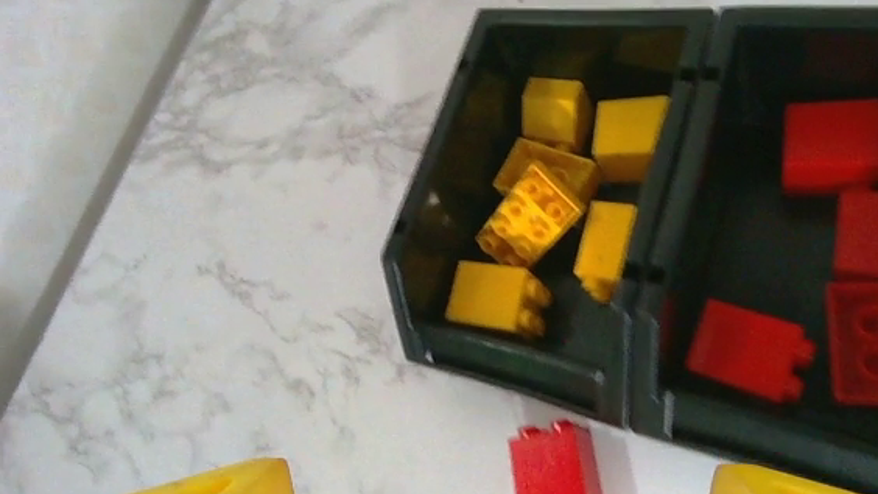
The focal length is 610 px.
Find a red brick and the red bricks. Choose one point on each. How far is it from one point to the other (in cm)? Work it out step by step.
Red brick: at (553, 471), depth ≈ 26.7 cm
Red bricks: at (841, 270), depth ≈ 26.1 cm
Gap in the image plane ≈ 15.1 cm
Depth gap = 26.7 - 26.1 = 0.6 cm
Total distance = sqrt(gap in the image plane^2 + depth gap^2) = sqrt(15.1^2 + 0.6^2) = 15.1 cm
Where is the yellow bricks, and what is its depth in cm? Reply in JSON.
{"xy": [545, 198], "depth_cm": 29.9}
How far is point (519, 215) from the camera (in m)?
0.308
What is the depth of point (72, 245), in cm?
56.9
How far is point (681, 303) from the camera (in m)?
0.246
